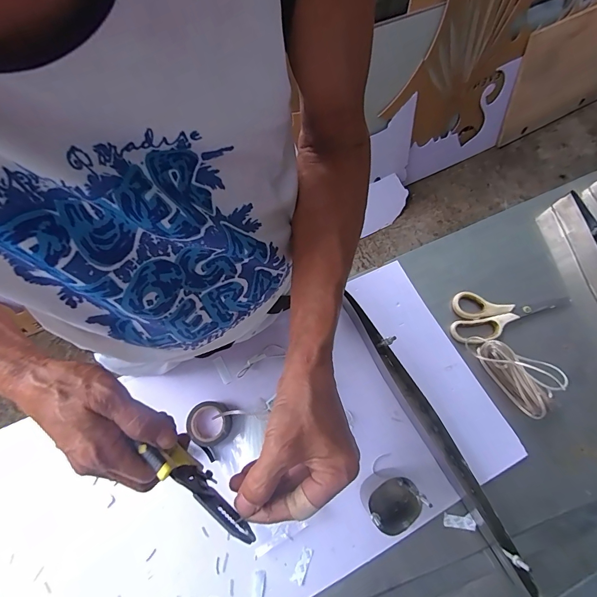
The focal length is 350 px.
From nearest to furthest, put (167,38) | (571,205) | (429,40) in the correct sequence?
(167,38) < (571,205) < (429,40)

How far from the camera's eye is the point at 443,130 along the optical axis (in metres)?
1.40

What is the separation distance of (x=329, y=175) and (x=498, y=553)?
1.607ft

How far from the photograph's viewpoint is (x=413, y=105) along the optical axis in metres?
1.22

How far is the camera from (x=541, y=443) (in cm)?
46.9

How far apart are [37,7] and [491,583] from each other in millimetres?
632

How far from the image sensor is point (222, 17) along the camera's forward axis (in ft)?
0.58

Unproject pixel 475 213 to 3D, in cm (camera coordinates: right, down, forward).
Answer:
(73.9, -35.3, 147.5)

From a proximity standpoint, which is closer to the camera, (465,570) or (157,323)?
(157,323)

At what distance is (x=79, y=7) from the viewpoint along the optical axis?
140 mm

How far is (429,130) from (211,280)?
4.412 feet

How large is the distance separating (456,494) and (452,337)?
0.676 feet

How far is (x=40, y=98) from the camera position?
160 millimetres

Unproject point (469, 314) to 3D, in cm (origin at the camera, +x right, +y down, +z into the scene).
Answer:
(25.2, 2.4, 52.0)

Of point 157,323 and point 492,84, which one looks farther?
point 492,84

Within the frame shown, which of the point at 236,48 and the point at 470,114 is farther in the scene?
the point at 470,114

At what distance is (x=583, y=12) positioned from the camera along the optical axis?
4.531 feet

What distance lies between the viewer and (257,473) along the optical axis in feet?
0.85

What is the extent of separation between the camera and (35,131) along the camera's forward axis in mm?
168

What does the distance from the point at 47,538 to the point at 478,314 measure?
0.64 meters

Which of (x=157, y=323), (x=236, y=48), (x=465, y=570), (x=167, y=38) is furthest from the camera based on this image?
(x=465, y=570)

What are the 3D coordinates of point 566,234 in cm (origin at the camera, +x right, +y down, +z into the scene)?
(43.5, -10.4, 57.3)

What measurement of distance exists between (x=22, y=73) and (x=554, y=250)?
0.71 meters
